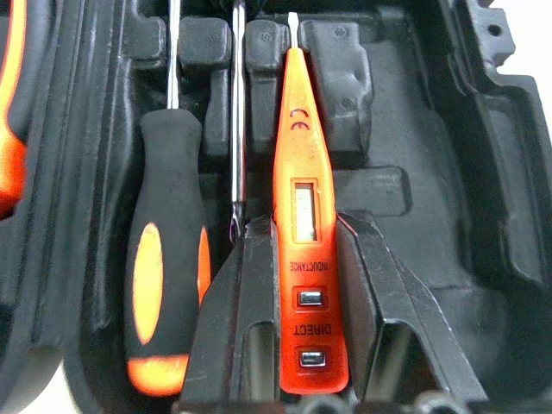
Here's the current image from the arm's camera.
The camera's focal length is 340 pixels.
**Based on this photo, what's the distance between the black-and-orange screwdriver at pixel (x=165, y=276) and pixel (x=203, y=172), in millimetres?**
40mm

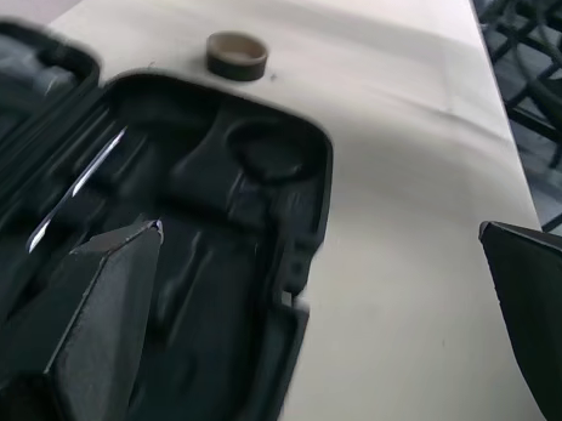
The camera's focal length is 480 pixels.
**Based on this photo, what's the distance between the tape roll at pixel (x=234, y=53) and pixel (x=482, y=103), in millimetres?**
217mm

